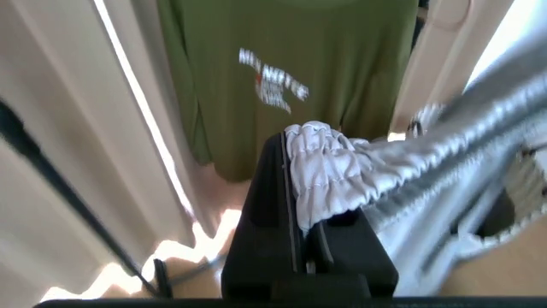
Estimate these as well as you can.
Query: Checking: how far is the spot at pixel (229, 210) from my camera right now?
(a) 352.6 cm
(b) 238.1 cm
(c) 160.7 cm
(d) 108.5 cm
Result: (d)
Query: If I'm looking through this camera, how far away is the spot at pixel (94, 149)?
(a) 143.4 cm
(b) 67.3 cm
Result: (b)
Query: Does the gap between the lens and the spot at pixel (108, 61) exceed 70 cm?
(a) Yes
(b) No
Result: (b)
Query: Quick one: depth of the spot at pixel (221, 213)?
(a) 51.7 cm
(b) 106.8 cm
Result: (b)
